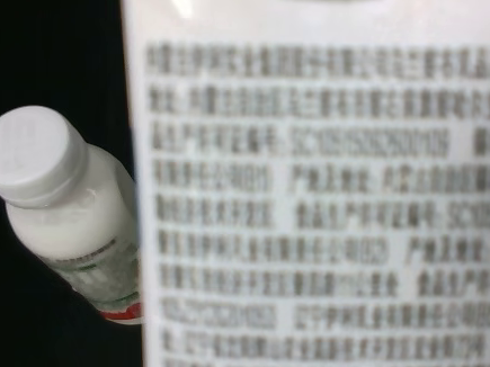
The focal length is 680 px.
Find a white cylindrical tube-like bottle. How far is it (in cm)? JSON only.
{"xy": [69, 194], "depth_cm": 28.8}
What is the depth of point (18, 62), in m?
0.487
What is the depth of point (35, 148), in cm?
27.8
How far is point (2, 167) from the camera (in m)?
0.276
